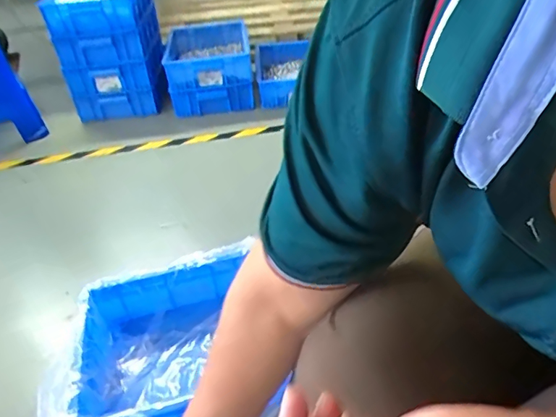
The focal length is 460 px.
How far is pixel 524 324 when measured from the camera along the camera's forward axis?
26.2 cm

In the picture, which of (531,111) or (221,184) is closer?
(531,111)

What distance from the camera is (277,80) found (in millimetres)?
1671

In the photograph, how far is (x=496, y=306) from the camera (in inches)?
10.44

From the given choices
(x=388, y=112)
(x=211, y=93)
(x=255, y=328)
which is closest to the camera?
(x=388, y=112)

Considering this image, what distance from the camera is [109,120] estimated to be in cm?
185.2

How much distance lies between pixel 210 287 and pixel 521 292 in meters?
0.762

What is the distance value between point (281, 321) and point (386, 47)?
261mm

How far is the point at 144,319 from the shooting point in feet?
3.141

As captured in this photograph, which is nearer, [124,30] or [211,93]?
[124,30]

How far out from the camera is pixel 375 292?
37.4 cm

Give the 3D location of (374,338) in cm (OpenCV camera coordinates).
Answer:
(7.7, 10.3, 36.3)

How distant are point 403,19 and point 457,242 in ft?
0.412

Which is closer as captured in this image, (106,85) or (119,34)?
(119,34)

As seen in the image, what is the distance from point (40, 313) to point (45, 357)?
0.524 feet

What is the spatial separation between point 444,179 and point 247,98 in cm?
143.1

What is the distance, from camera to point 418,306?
1.233ft

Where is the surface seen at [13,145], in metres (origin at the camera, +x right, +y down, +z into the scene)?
(-1.032, -0.244, 1.786)

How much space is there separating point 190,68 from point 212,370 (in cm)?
132.3

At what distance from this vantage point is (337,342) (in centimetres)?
35.5

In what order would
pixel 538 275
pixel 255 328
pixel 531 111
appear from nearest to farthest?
pixel 531 111, pixel 538 275, pixel 255 328

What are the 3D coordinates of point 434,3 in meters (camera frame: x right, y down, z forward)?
(0.064, -0.084, 0.188)

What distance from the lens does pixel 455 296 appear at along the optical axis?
1.252 feet
